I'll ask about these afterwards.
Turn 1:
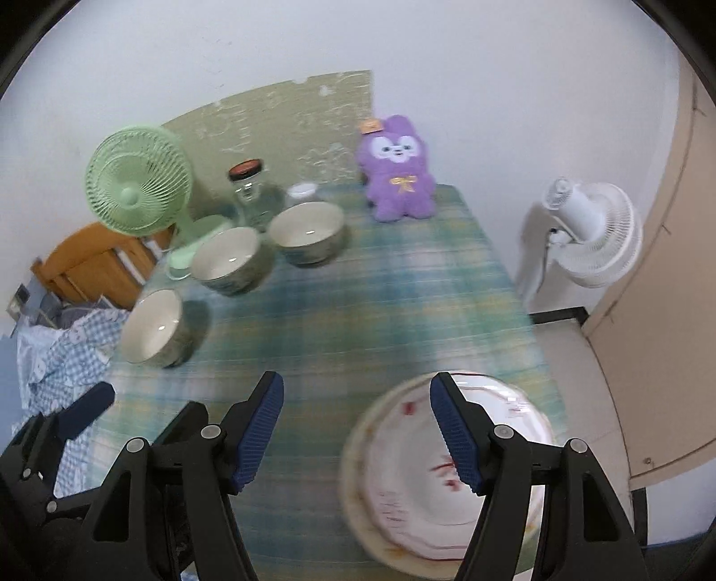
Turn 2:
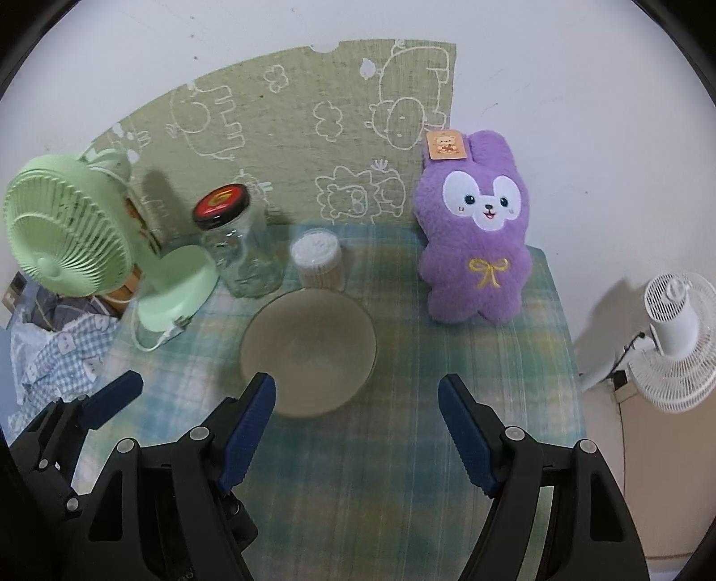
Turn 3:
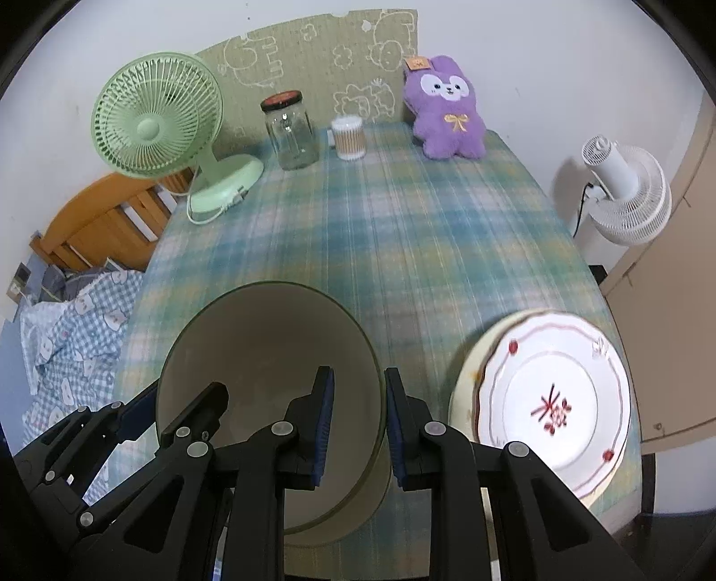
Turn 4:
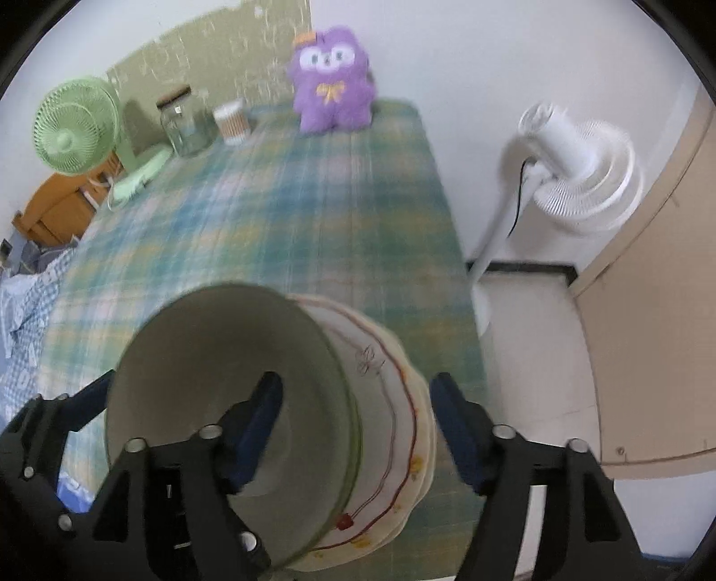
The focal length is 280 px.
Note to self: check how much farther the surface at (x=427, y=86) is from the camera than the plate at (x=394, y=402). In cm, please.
26.1 cm

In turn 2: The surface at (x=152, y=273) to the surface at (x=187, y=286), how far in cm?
6.6 cm

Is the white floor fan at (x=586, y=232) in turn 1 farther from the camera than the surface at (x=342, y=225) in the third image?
Yep

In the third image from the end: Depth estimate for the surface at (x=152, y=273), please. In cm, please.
33.9 cm

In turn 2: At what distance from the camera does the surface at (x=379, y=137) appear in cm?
29.2 cm

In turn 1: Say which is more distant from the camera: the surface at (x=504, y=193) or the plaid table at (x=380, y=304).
The surface at (x=504, y=193)

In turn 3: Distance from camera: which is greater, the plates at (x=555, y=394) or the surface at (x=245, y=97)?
The surface at (x=245, y=97)

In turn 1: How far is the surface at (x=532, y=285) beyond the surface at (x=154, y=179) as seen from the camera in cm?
34.9 cm

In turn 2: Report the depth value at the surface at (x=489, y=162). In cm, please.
24.7 cm

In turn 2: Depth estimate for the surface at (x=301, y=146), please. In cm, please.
31.1 cm

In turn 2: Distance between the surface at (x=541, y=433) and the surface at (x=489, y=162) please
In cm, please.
29.9 cm

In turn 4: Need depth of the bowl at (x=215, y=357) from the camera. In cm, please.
12.8 cm

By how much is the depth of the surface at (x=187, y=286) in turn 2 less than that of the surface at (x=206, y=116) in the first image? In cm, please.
6.3 cm

